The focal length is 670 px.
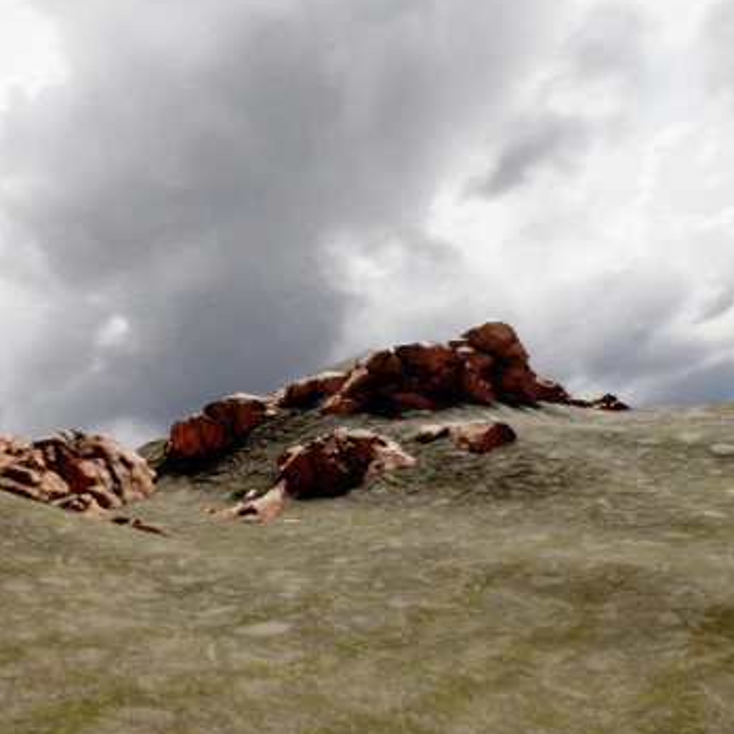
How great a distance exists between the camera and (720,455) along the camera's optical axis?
33.6 meters

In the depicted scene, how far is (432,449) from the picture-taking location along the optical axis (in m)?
36.0

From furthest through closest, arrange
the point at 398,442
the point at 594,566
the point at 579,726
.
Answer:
the point at 398,442, the point at 594,566, the point at 579,726

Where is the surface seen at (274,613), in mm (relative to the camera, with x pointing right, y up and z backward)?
(-2666, -7061, -18265)

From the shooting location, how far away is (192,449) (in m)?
46.9

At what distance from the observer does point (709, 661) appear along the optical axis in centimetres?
1483

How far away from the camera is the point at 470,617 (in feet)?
59.2

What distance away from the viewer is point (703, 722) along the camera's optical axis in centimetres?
1250

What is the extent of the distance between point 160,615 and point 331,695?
20.9 ft

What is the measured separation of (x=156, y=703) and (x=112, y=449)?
101ft

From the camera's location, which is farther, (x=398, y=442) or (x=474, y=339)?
(x=474, y=339)

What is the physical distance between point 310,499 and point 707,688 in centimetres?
2226

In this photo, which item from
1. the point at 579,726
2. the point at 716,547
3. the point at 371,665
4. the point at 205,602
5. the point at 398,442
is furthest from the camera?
the point at 398,442

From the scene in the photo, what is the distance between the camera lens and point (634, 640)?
16092mm

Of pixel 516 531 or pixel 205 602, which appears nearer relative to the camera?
pixel 205 602

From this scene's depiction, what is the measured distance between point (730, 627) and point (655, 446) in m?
20.0

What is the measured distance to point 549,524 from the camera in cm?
2623

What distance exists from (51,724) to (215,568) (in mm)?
11429

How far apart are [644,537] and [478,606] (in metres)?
8.05

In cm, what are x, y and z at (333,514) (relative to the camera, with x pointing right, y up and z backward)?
(-171, -707, -3093)

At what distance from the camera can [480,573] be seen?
21.1m

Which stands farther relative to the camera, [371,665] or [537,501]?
[537,501]

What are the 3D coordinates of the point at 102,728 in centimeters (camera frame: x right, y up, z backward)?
(-463, -639, -1069)
